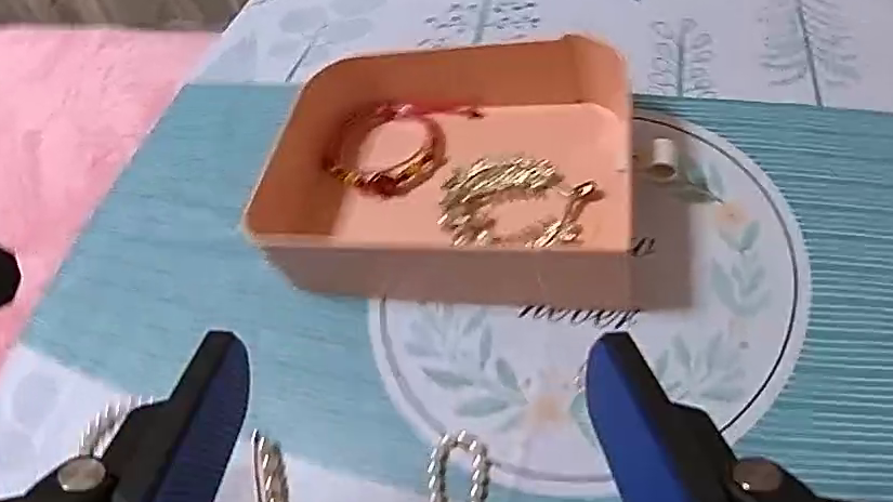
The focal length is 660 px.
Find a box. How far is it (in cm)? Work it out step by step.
Pixel: (555, 101)
Edges: (263, 171), (631, 171)
Size in pixels = 631 - 263 = 368 px
Physical size ~ 18.6 cm
Depth = focal length * physical size / size in pixels = 660 * 18.6 / 368 = 33.4 cm
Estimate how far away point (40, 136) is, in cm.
74.8
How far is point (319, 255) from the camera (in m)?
0.293
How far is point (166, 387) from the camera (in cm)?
31.2
